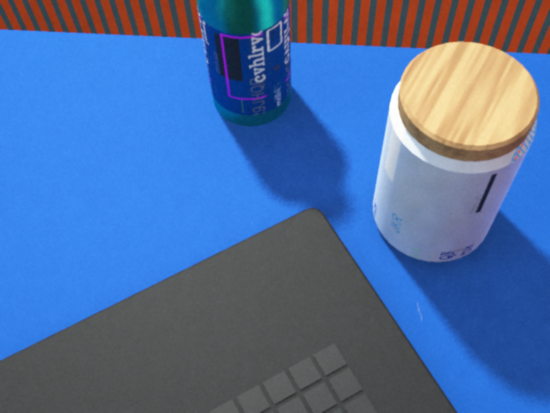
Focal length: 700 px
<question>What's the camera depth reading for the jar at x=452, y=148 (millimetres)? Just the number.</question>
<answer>390</answer>
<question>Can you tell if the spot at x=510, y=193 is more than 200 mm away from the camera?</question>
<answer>Yes</answer>
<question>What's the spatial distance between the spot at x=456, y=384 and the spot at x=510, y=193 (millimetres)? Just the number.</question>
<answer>157</answer>
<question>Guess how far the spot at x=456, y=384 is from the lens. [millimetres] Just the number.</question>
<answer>463</answer>
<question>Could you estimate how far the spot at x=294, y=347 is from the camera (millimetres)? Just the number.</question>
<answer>467</answer>
